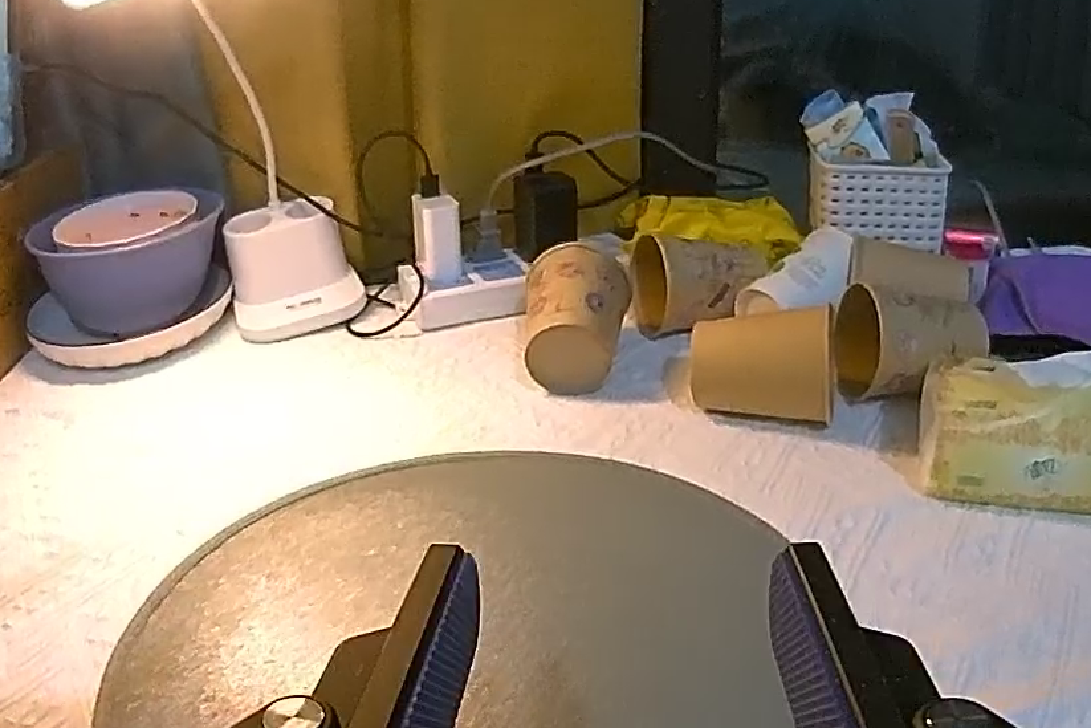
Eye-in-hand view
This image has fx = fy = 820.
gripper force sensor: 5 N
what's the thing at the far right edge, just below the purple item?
it's a yellowish plastic pack of tissues.

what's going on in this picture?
a gripper is reaching over a round grey mat on a white-covered table, with paper cups, a lamp, a power strip, bowls and tissues further back.

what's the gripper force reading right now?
the gripper force sensor reads 5 N.

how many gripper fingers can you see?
two fingers

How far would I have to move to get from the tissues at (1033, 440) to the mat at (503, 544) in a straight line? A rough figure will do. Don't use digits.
Two hundred sixty-four millimetres.

